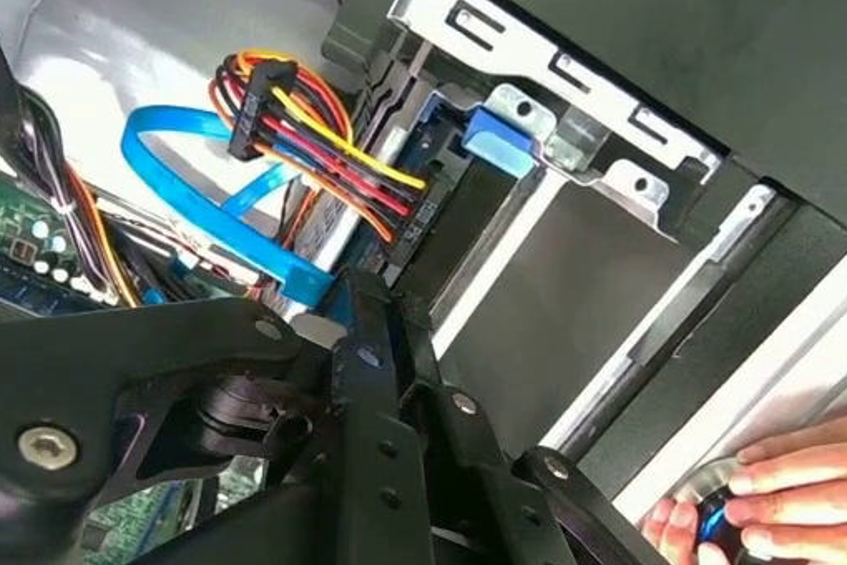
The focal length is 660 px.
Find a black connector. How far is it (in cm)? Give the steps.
Position in the image: (271, 75)
Opposite edges: (234, 156), (282, 61)
Span in the image = √((282 − 234)² + (156 − 61)²) = 106 px
True span ≈ 2.6 cm
Distance from the camera = focal length × true span / span in the image = 660 × 2.6 / 106 = 16.2 cm
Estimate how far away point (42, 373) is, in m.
0.078
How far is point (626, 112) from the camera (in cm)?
14.2
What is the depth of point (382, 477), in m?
0.085
